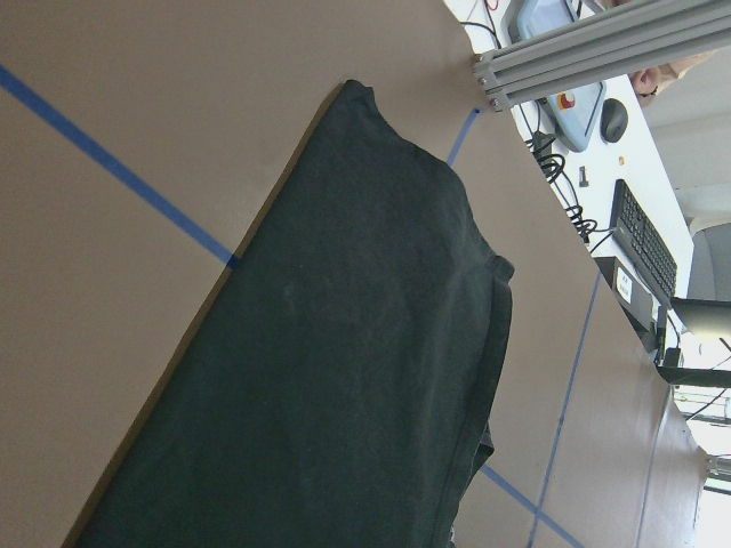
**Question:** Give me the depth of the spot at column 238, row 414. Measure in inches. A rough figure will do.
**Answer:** Approximately 15 inches.

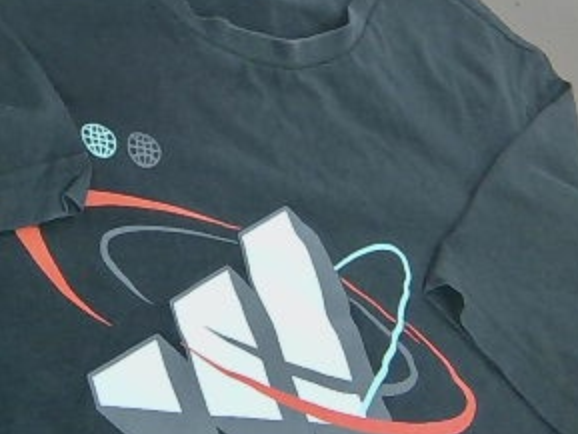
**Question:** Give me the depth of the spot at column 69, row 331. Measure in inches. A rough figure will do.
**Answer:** Approximately 15 inches.

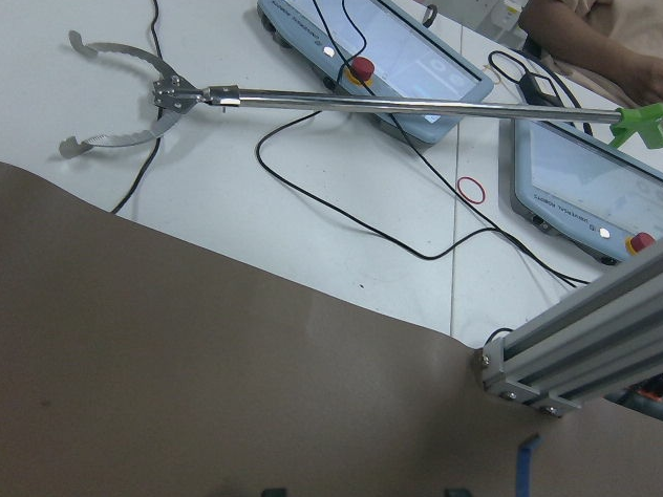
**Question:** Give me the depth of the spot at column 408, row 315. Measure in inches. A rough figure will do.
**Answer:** Approximately 19 inches.

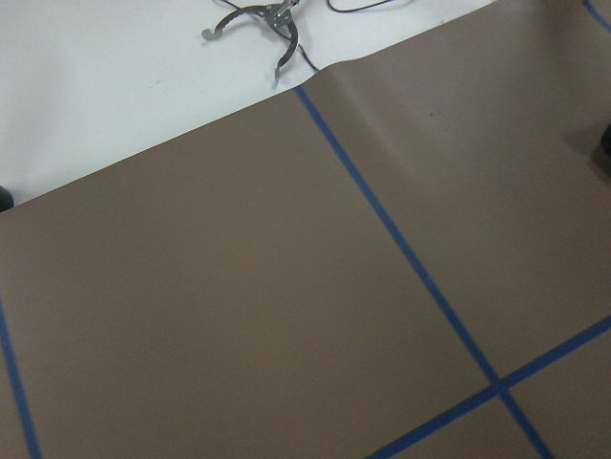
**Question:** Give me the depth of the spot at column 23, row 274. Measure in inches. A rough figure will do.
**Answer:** Approximately 18 inches.

